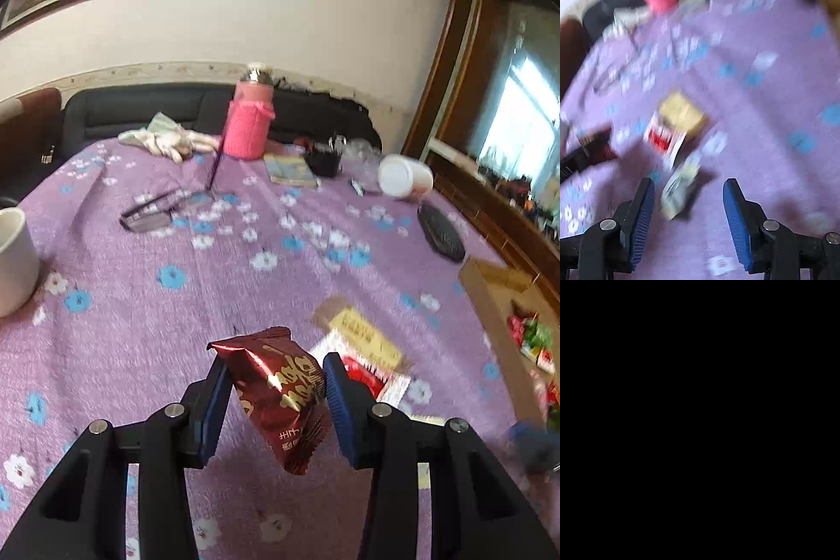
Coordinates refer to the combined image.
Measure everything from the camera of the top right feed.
Q: How wide is the pale green packet at (680, 191) where the fingers would close on it?
A: roughly 2.6 centimetres
